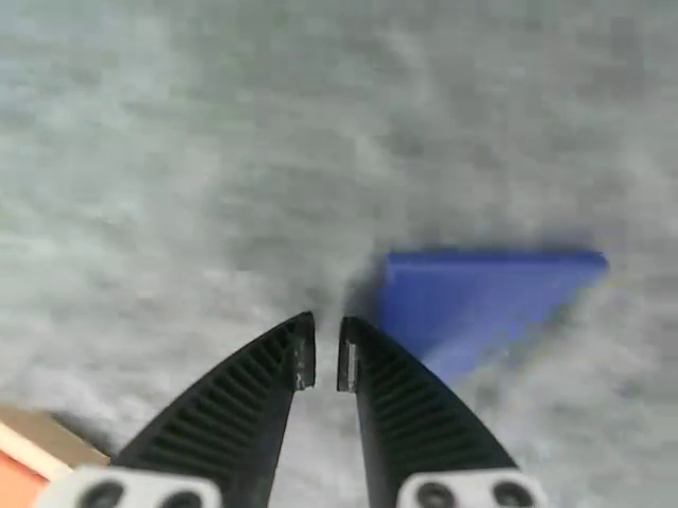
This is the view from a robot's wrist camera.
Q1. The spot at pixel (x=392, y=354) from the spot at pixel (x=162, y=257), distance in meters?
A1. Best guess: 0.059 m.

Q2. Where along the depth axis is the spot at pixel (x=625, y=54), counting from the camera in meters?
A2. Around 0.092 m.

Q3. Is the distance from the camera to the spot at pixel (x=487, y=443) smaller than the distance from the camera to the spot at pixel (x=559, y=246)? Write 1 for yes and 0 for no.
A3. 1

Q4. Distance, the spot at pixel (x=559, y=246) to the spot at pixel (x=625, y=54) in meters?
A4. Close to 0.041 m.

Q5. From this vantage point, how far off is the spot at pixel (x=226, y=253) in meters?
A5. Approximately 0.113 m.

